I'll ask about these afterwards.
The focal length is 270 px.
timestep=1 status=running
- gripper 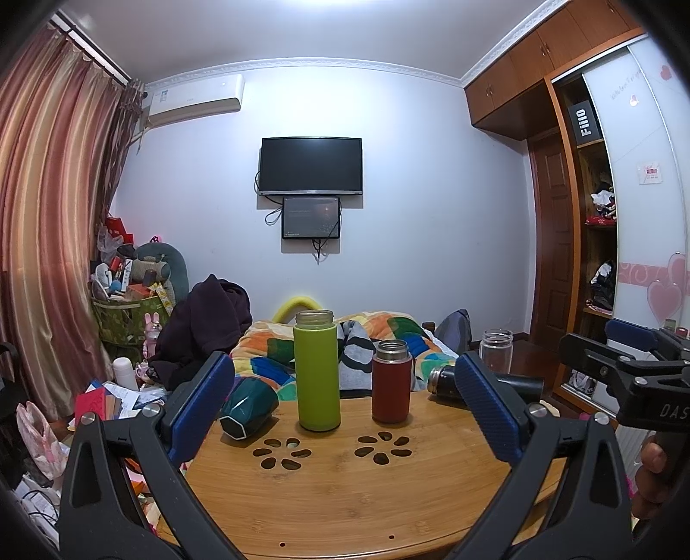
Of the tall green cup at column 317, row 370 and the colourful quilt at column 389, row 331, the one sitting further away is the colourful quilt.
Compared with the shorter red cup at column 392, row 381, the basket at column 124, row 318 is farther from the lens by 88.6 cm.
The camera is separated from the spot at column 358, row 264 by 192.8 cm.
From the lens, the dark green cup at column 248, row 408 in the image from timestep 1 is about 31.6 cm away.
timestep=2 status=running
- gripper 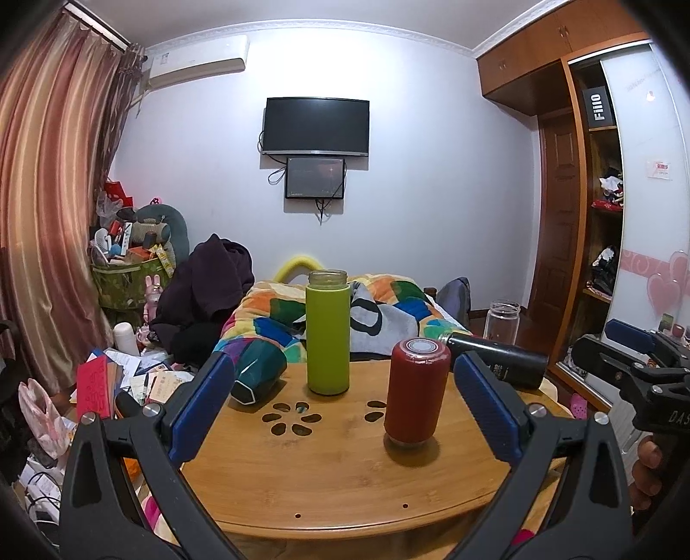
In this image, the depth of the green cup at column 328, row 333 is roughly 35.2 cm.
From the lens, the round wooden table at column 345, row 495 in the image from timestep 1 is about 21.5 cm away.
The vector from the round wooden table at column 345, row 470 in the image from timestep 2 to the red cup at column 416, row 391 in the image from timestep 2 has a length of 11.6 cm.
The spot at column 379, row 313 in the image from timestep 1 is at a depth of 119.7 cm.
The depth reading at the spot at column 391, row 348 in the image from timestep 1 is 37.8 cm.
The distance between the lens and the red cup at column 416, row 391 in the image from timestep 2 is 23.0 cm.
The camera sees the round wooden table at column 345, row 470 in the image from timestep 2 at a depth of 22.5 cm.
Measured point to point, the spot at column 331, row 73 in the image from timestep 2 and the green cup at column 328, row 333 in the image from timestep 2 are 201.4 cm apart.
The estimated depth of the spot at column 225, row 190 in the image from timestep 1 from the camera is 173.8 cm.
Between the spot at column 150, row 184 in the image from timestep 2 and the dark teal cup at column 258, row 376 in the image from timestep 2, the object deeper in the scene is the spot at column 150, row 184 in the image from timestep 2.
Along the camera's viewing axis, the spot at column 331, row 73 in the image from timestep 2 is 155.5 cm out.
